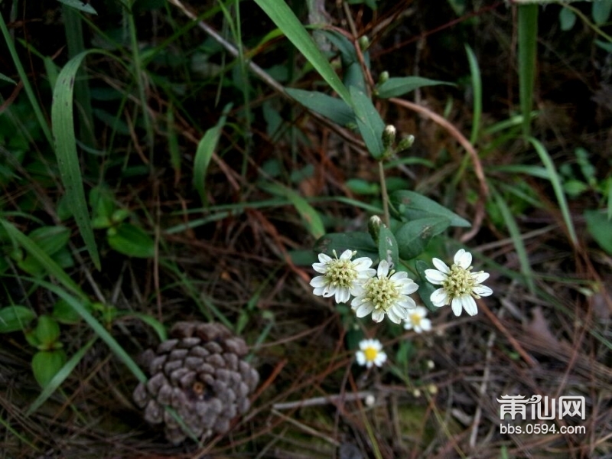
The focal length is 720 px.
Give me the range from the camera to the white flower near (457, 284).
(A) 297 mm
(B) 480 mm
(A)
Give me the range from the camera to the cluster of flowers near (396, 291).
(A) 291 mm
(B) 177 mm
(A)
Give me the range from the camera to the pointed green leaf near (421, 208).
(A) 223 mm
(B) 328 mm
(C) 152 mm
(D) 103 mm
(B)
Give me the range from the camera to the spot at pixel (560, 345).
(A) 443 mm
(B) 148 mm
(C) 256 mm
(A)
